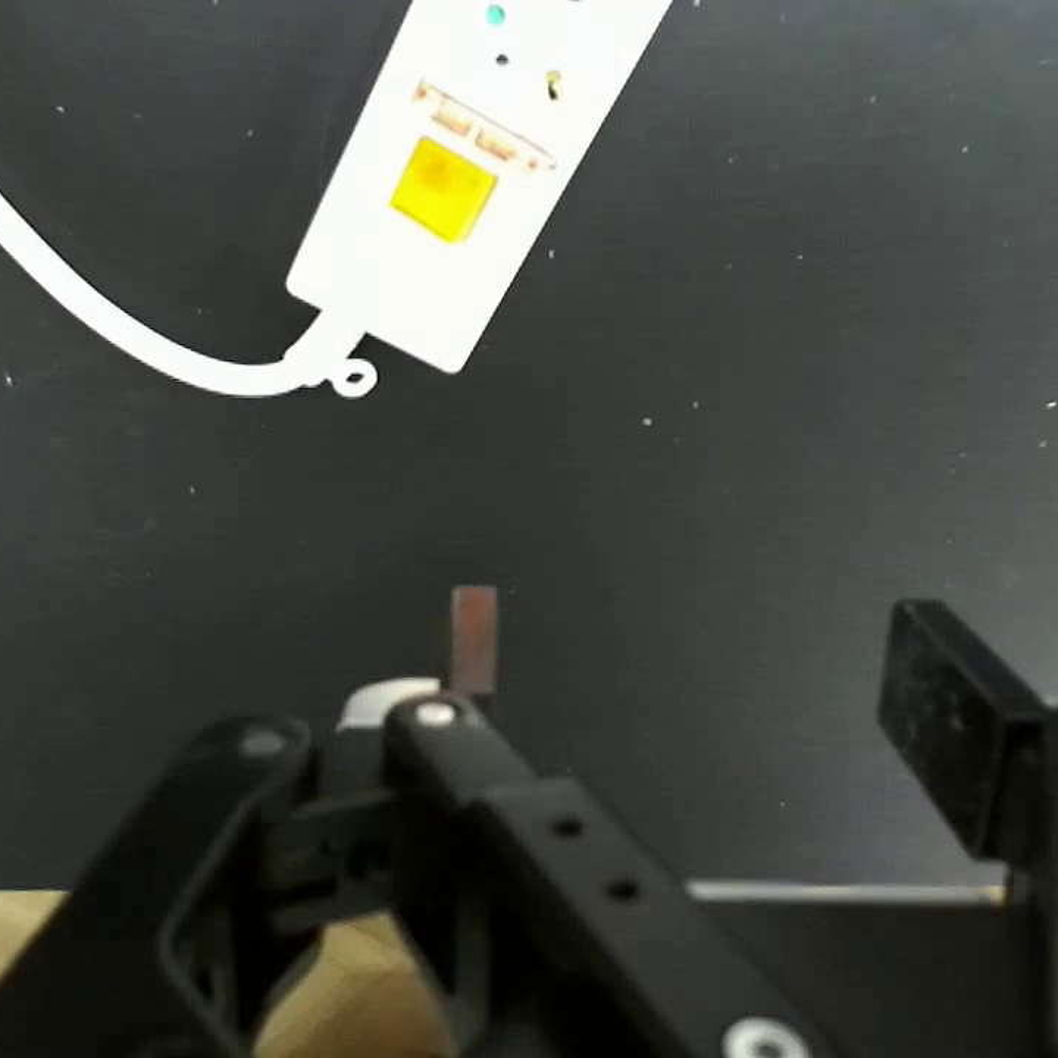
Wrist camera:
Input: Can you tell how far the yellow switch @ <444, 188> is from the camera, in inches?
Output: approximately 10.1 inches
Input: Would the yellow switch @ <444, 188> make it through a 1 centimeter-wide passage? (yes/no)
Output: no
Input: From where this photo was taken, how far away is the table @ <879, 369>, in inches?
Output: approximately 12.6 inches
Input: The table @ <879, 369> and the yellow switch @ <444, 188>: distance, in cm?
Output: approximately 14.5 centimeters
